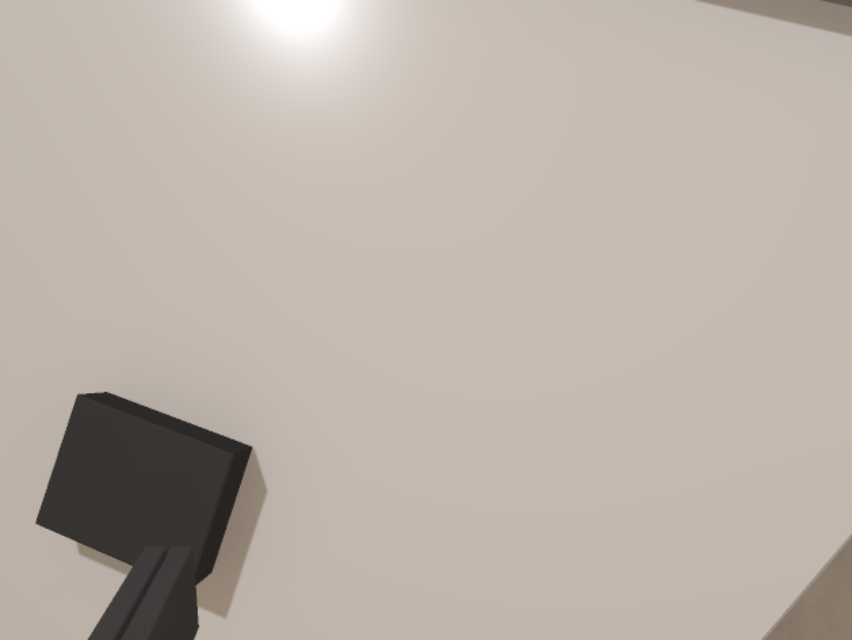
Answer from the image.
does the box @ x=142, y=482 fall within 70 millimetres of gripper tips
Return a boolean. false
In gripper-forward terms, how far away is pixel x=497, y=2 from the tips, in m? 0.131
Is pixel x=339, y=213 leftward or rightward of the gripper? right
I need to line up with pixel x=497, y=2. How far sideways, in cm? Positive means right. +8.9
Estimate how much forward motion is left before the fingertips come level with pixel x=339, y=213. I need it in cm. 11.8
